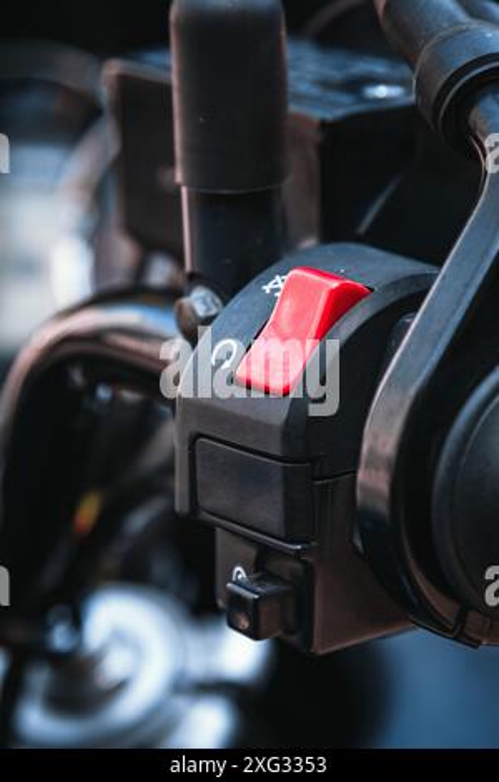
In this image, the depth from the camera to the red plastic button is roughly 35 cm.
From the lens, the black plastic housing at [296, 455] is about 34 cm away.
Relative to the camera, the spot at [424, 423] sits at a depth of 33 cm.
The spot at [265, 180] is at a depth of 38 cm.
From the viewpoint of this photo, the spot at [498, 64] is 34 cm away.
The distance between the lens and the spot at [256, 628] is 36 cm.
